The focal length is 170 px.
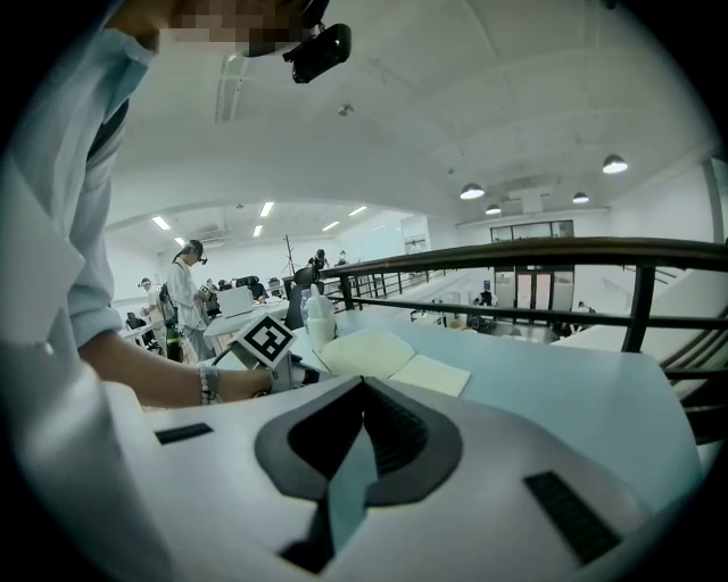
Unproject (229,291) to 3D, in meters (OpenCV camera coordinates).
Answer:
(-1.310, -0.013, 1.340)

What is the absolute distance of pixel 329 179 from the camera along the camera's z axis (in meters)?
2.54

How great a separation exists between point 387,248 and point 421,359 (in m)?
5.48

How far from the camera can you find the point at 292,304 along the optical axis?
1328mm

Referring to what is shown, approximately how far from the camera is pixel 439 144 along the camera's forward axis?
310.4cm

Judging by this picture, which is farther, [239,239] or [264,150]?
[239,239]

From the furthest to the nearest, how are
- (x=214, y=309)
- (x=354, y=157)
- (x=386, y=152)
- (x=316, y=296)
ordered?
1. (x=386, y=152)
2. (x=354, y=157)
3. (x=214, y=309)
4. (x=316, y=296)

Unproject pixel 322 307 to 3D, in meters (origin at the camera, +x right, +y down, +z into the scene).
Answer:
(-0.127, 0.040, 0.454)

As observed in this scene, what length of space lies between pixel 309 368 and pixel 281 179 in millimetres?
2808

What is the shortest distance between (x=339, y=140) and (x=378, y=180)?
111.2 cm

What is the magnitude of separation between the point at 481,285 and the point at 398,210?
218.97 inches

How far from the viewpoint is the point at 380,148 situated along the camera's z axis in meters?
3.07

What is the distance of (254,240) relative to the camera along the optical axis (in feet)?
17.29

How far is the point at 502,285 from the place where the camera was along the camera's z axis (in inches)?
255.24

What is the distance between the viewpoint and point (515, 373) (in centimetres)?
27.2

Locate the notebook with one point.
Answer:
(393,359)

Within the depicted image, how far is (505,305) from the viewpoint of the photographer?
6443 millimetres

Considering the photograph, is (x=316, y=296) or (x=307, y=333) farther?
(x=307, y=333)
